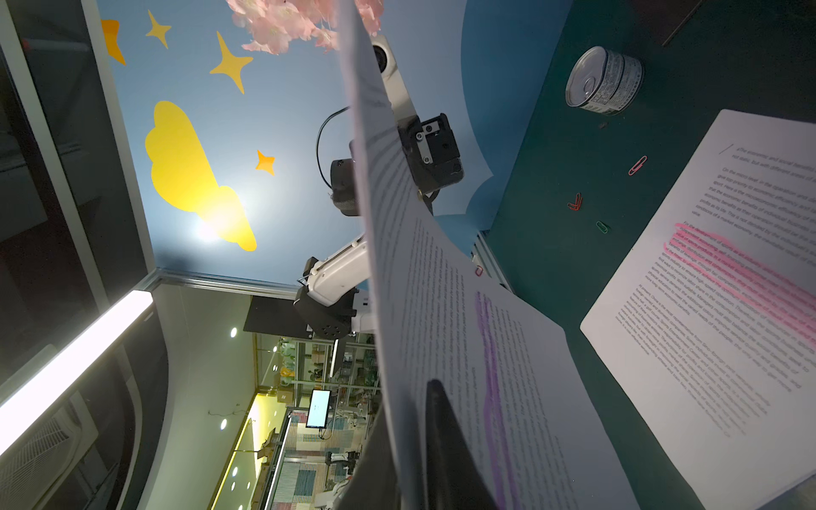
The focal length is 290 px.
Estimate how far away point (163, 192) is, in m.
0.765
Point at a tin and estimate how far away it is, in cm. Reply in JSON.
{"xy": [602, 81], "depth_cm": 39.3}
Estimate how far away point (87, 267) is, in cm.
184.8
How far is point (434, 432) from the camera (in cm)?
7.4
